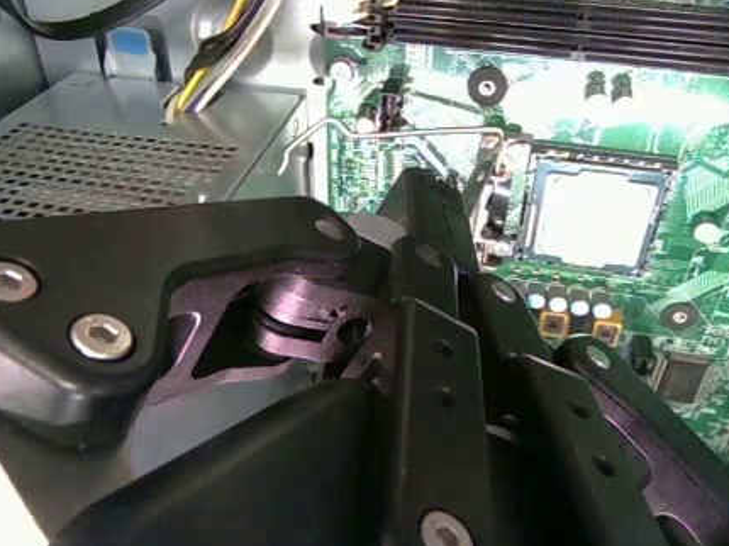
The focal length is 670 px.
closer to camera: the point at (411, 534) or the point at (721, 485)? the point at (411, 534)
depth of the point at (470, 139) 20.8cm
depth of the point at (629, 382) 11.8cm
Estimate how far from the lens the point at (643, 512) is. 8.0cm
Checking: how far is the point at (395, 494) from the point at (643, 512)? 3.4cm
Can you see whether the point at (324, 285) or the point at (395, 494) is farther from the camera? the point at (324, 285)
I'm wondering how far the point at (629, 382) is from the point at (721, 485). 2.4cm
